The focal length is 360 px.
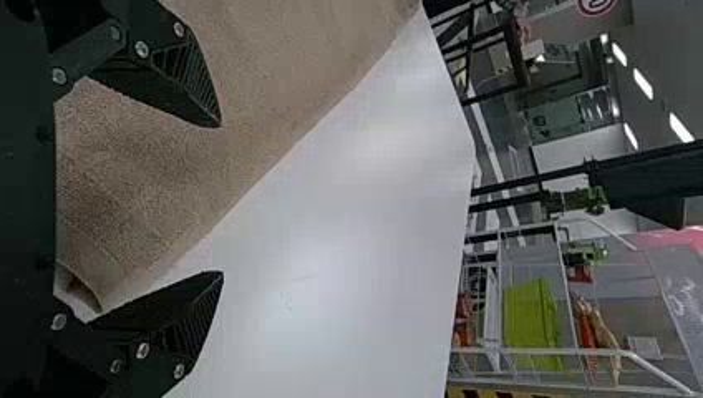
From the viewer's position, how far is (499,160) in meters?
6.36

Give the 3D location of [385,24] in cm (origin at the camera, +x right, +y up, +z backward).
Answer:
(5.0, 30.6, -63.3)

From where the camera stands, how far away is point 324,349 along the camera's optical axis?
33.3 cm

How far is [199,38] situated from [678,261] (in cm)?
211.0

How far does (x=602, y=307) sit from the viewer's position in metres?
2.11

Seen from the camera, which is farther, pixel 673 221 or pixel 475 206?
pixel 475 206

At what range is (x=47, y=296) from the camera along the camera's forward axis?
93 mm

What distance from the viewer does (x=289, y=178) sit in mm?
345

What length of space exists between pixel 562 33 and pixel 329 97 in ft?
27.44

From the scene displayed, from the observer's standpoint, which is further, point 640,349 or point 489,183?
point 489,183

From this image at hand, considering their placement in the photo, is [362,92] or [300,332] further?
[362,92]

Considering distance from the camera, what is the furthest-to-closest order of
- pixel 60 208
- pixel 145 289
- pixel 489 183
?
1. pixel 489 183
2. pixel 145 289
3. pixel 60 208

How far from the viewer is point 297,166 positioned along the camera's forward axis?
358mm

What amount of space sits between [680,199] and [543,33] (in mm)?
6563

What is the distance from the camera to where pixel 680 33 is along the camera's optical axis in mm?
4951

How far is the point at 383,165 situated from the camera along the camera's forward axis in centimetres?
52.2

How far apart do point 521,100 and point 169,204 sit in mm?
10555

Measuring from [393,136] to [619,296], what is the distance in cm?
224.2

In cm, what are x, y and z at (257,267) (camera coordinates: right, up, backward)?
(-8.0, -5.6, -28.9)

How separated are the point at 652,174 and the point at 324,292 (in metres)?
2.15

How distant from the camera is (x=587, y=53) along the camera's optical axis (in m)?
8.19

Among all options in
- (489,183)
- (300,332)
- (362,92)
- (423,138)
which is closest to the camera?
(300,332)

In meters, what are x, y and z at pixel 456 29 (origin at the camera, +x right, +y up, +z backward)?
(0.639, 1.080, -2.294)
